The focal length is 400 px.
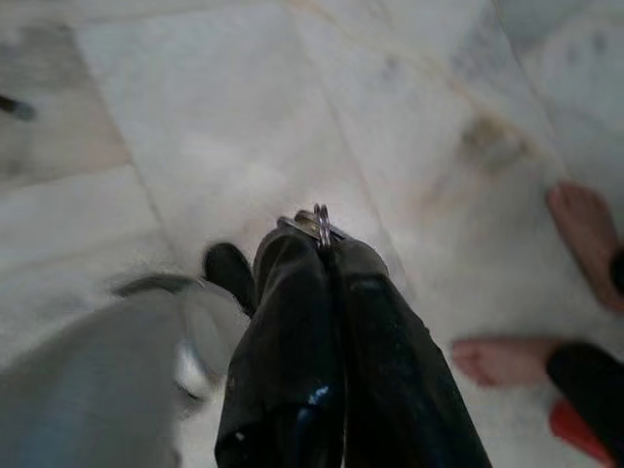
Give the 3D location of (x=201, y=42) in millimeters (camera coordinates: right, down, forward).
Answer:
(-180, -306, 641)

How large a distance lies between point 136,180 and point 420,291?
0.50 metres

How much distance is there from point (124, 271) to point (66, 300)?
10.2 cm

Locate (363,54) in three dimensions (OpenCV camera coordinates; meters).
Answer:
(0.088, -0.294, 0.659)

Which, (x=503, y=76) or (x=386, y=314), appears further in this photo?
(x=503, y=76)

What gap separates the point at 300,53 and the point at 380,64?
136 millimetres

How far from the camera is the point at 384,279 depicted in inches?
2.80

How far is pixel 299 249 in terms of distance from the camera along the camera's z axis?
8.0cm

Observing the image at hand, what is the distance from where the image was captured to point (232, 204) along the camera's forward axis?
639mm

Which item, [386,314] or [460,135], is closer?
[386,314]

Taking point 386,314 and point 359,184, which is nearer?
point 386,314

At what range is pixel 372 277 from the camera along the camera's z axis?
7.0cm

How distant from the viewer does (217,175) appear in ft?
2.09

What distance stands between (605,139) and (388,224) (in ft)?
1.50

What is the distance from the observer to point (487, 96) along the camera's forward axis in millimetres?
678

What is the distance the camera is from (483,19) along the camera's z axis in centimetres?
67.8

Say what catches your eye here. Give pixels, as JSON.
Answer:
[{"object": "person", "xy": [585, 240]}, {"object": "small silver metal key ring", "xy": [320, 223]}]

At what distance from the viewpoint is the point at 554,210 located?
0.69m
